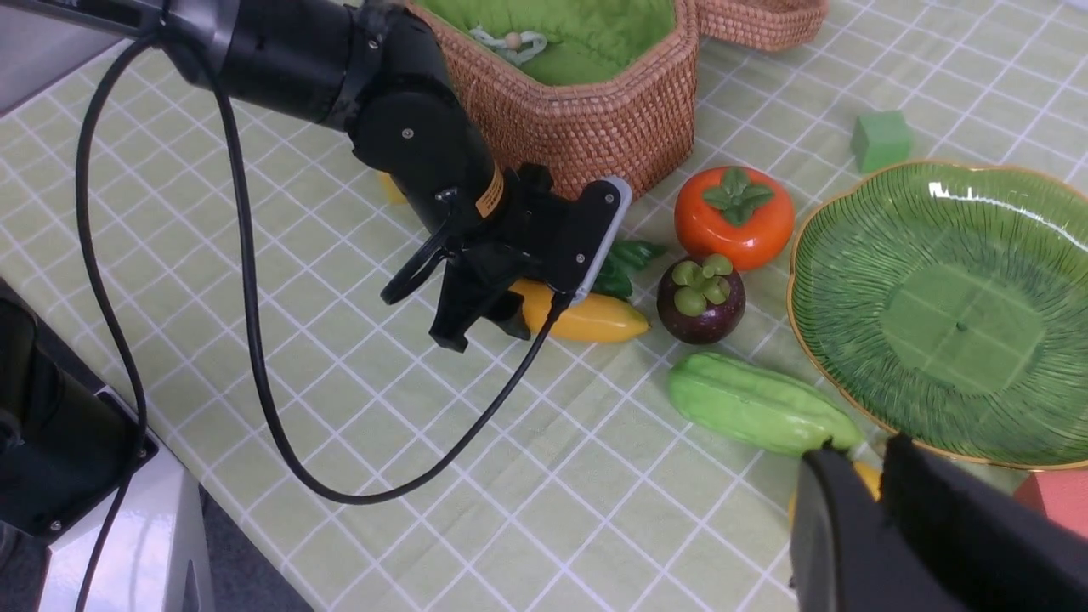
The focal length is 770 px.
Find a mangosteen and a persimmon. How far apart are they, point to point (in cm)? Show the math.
Mangosteen: pixel (700, 287), depth ≈ 52.5 cm
Persimmon: pixel (734, 205), depth ≈ 55.6 cm
Gap in the image plane ≈ 6.8 cm
Depth gap = 55.6 - 52.5 = 3.1 cm
Total distance = √(gap in the image plane² + depth gap²) = √(6.8² + 3.1²) = 7.5 cm
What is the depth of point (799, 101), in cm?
68.8
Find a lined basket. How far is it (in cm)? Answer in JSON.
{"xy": [606, 128], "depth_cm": 55.5}
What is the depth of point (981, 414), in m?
0.512
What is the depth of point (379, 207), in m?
0.681
